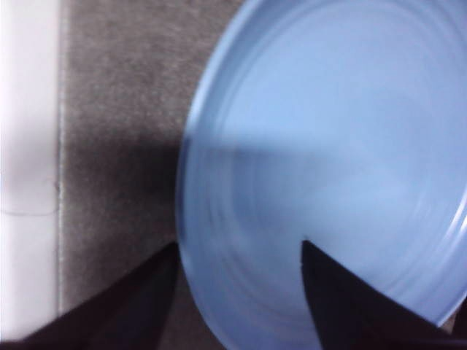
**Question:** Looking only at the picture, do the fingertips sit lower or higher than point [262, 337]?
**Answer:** higher

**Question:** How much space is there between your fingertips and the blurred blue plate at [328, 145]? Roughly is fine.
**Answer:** 62 mm

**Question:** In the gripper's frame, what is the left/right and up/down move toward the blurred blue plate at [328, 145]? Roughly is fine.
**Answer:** right by 39 mm, then up by 31 mm

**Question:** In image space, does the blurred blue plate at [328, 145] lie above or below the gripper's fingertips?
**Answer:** above

